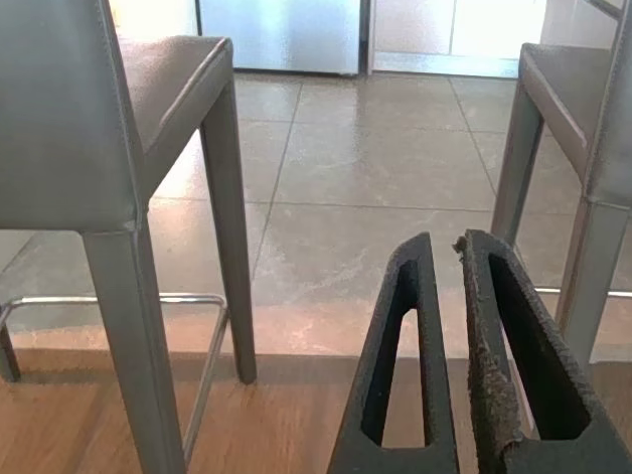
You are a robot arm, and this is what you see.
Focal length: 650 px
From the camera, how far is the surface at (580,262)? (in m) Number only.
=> 0.558
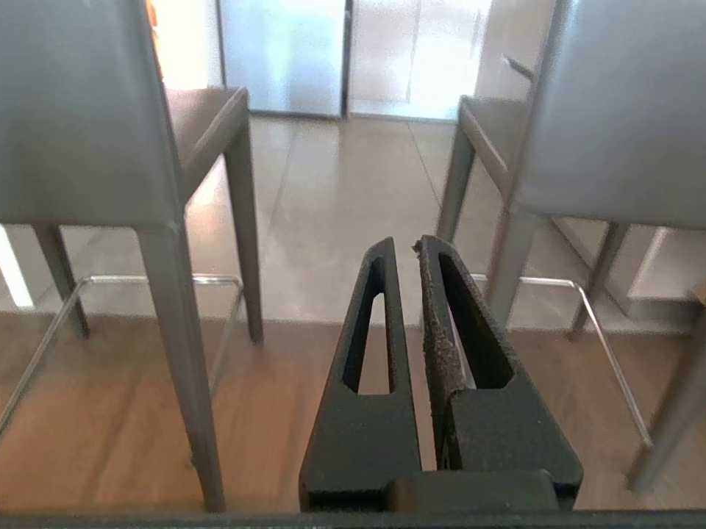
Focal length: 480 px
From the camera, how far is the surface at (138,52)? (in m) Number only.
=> 0.381
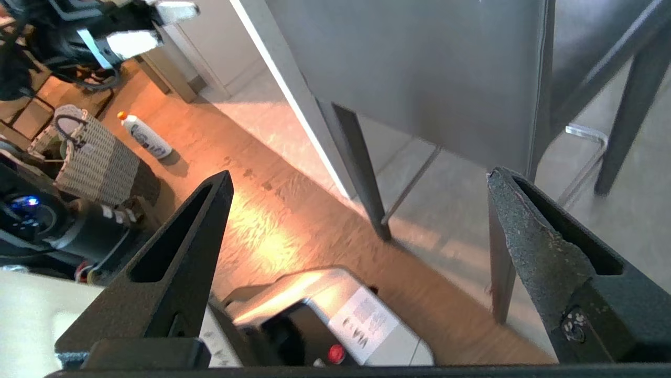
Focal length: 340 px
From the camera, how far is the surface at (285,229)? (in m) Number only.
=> 1.086
